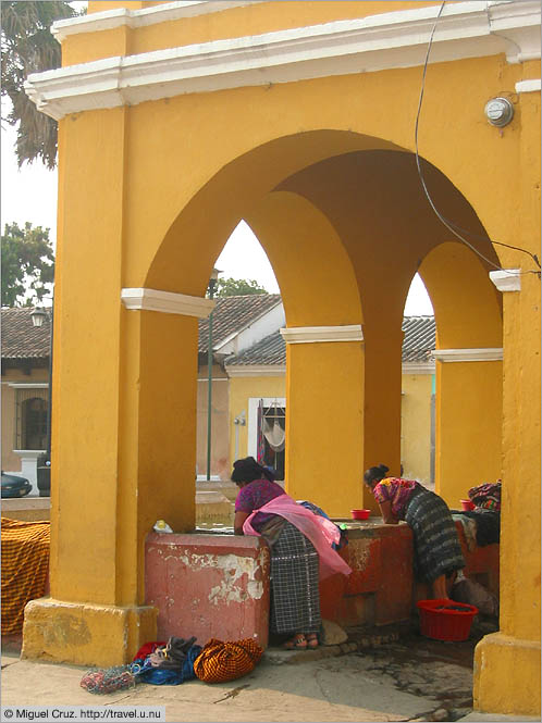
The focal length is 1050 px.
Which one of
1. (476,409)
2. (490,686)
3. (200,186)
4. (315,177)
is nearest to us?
(490,686)

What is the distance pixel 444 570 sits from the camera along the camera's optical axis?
7.97m

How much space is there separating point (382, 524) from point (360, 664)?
5.75 ft

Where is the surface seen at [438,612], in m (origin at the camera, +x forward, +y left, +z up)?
(7.52, -1.20, -1.81)

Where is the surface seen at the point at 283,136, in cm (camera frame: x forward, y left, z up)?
(678, -8, 146)

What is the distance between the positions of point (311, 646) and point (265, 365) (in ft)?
61.7

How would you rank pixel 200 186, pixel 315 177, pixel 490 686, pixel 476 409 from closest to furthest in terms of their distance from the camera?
pixel 490 686, pixel 200 186, pixel 315 177, pixel 476 409

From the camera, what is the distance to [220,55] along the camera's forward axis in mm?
6855

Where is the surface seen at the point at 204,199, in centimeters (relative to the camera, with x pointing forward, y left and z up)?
(720, 46, 112)

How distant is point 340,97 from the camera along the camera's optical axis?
6.62 meters

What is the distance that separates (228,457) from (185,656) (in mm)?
19847

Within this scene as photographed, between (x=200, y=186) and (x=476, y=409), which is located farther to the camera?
(x=476, y=409)

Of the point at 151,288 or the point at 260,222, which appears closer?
the point at 151,288

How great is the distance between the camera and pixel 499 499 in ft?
31.4

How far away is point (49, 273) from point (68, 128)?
1281 inches

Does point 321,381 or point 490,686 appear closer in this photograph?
point 490,686

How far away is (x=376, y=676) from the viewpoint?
660cm

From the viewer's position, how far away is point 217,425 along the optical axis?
26594 millimetres

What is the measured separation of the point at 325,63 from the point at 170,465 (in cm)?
297

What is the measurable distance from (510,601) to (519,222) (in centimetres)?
215

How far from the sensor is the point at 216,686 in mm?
6375

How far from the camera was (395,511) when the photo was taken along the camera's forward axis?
8.22m

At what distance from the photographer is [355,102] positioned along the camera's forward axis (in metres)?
6.58
